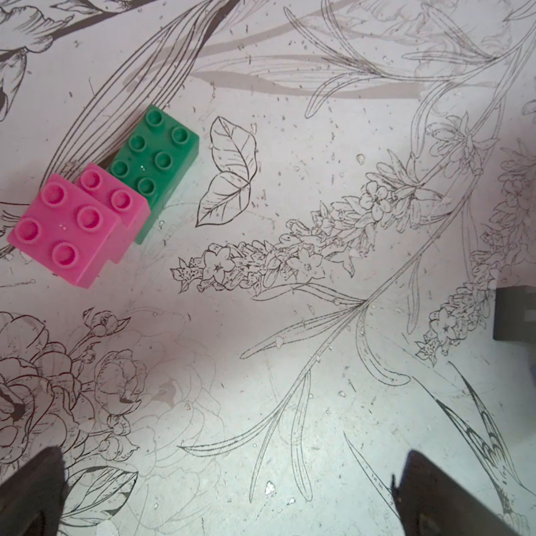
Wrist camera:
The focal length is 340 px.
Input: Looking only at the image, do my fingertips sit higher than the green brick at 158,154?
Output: no
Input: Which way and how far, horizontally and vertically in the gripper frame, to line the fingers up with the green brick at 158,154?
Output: left by 1.6 inches and up by 2.4 inches
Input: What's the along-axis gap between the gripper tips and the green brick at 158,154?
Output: 4.9 inches
